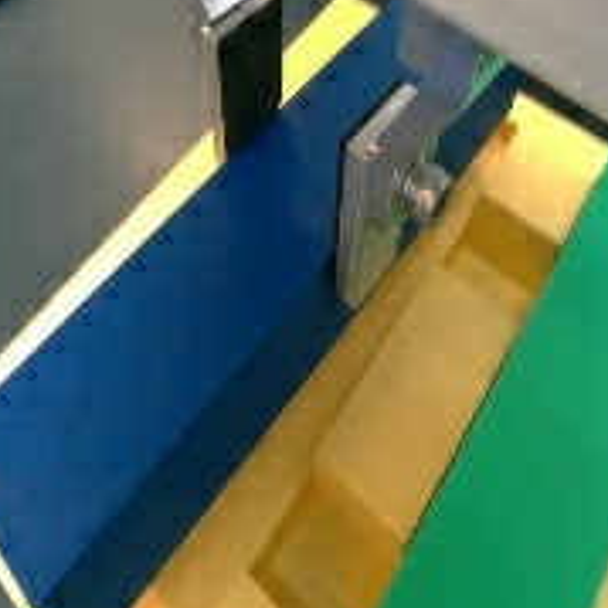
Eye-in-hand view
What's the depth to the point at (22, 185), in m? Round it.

approx. 0.28 meters

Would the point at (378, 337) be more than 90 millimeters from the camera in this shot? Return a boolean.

true

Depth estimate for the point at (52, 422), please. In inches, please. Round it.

approx. 5 inches

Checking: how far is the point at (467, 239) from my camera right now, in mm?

approx. 222 millimeters

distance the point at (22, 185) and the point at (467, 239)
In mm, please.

approx. 228 millimeters

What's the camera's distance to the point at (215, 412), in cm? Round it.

approx. 13 centimeters

